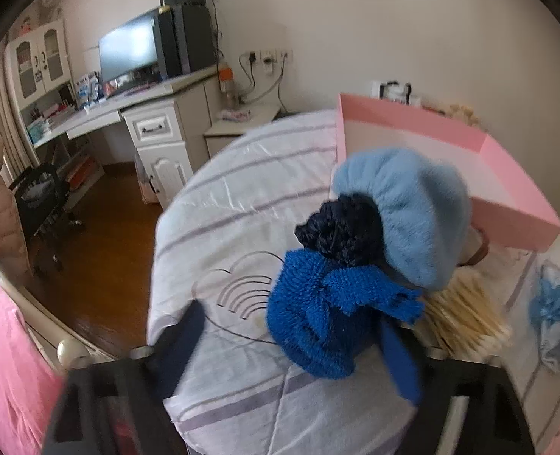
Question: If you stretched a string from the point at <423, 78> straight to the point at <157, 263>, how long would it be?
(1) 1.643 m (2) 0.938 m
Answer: (1)

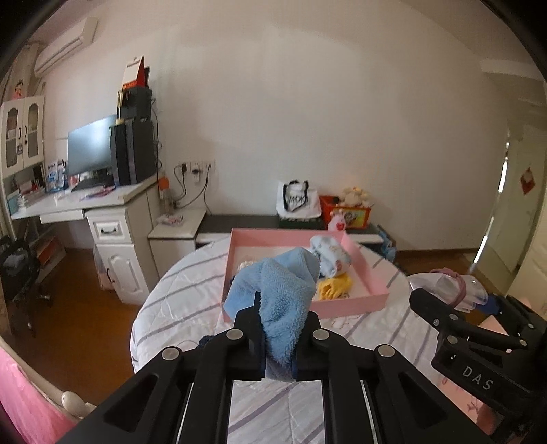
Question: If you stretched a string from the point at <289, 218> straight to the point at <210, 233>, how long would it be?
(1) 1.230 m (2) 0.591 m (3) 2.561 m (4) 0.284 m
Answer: (2)

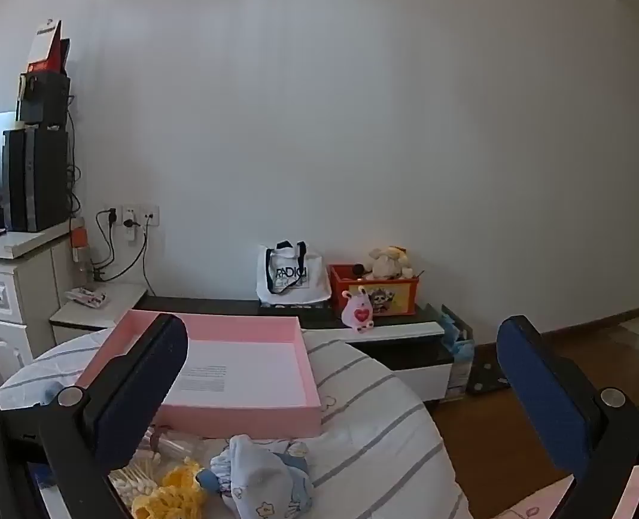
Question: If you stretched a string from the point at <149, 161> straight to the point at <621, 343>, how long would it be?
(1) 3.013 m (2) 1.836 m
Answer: (1)

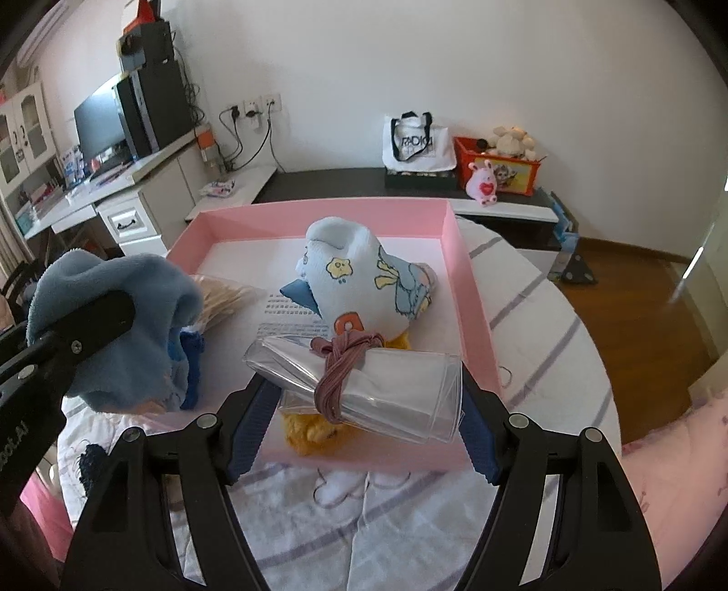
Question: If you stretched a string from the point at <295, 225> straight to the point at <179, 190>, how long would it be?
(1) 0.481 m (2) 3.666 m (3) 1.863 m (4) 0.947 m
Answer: (4)

